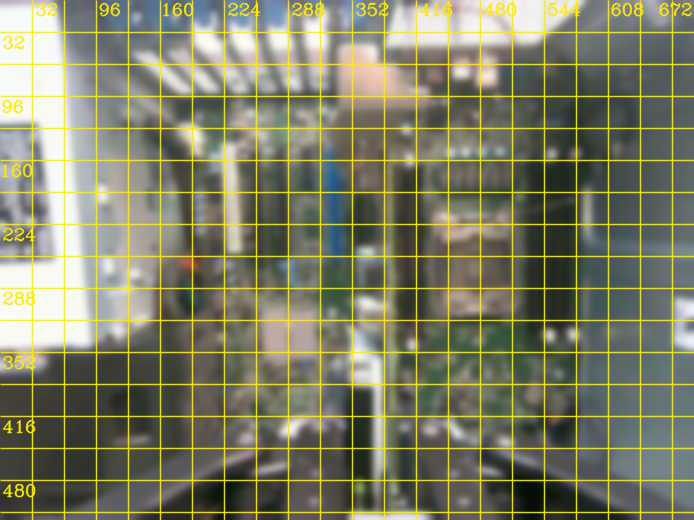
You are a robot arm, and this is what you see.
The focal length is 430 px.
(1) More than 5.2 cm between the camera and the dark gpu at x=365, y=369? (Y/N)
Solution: Y
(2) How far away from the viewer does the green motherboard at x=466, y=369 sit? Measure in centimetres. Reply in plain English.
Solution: Along the camera's viewing axis, the green motherboard at x=466, y=369 is 36.7 cm out.
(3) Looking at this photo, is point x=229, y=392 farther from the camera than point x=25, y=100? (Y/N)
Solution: Y
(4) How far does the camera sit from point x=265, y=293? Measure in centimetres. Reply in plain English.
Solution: Point x=265, y=293 appears at a camera distance of 35.5 cm.
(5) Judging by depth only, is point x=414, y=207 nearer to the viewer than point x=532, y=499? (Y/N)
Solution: N
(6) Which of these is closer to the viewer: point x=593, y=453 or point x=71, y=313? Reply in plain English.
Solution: Looking at point x=593, y=453 and point x=71, y=313, the camera sits closer to point x=71, y=313.
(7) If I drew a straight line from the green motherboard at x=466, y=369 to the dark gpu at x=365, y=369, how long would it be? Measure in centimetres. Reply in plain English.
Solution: A string stretched from the green motherboard at x=466, y=369 to the dark gpu at x=365, y=369 would measure 26.6 cm.
